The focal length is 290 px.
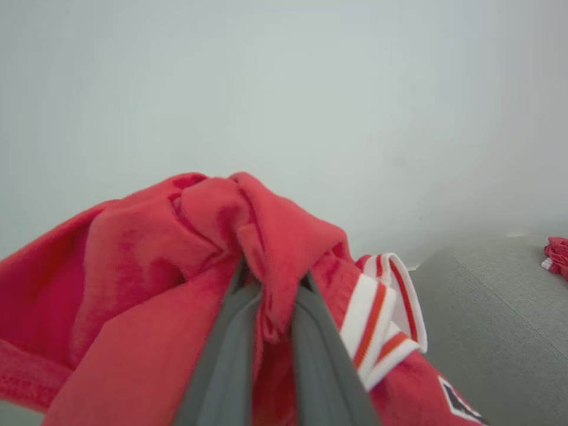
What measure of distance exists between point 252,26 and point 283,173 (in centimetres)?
29.1

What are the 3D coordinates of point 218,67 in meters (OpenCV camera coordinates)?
(-0.121, -0.267, 0.530)

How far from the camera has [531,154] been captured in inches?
33.33

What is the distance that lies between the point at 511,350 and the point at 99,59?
0.82 metres

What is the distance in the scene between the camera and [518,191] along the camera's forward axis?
0.91 metres

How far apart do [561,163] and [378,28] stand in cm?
76.4

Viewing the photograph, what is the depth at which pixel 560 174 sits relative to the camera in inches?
36.38

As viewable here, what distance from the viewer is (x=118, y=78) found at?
0.49 m

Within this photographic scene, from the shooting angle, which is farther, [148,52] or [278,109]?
[278,109]

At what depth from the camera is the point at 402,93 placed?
2.144 ft

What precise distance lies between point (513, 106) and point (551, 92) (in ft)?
0.38

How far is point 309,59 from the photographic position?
56.8 centimetres

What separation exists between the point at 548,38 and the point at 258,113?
70.2 cm

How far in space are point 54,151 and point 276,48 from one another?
459mm

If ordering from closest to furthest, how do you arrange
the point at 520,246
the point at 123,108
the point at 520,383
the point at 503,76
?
the point at 520,383 < the point at 123,108 < the point at 520,246 < the point at 503,76

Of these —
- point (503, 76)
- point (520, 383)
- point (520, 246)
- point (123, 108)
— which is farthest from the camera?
point (503, 76)

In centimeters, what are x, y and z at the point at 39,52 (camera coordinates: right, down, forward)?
(-39.8, -26.5, 43.9)

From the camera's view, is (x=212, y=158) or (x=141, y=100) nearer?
(x=141, y=100)

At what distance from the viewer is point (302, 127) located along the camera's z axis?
0.63 meters

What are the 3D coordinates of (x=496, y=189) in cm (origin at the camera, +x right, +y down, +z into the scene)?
(62.7, -7.0, 88.0)

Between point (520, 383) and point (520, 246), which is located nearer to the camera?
point (520, 383)

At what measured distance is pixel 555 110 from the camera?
793 mm

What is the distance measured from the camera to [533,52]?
2.265 ft
